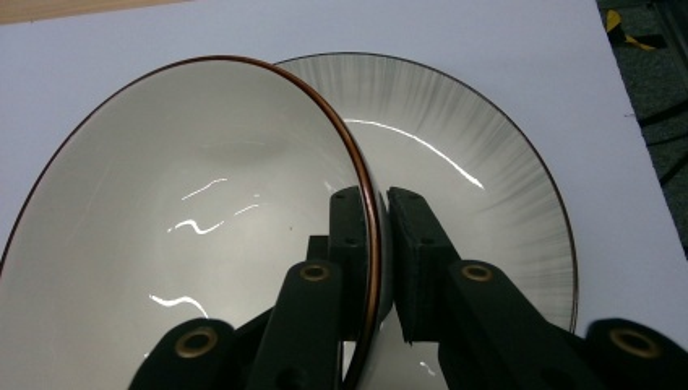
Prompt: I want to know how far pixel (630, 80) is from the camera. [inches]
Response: 32.0 in

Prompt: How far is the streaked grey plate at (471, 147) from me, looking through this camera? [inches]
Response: 5.9 in

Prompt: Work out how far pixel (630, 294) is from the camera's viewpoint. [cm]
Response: 13.0 cm

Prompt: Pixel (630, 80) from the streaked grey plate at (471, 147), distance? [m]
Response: 0.934 m

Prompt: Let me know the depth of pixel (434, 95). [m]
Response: 0.156 m

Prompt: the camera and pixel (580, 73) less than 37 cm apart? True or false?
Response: True

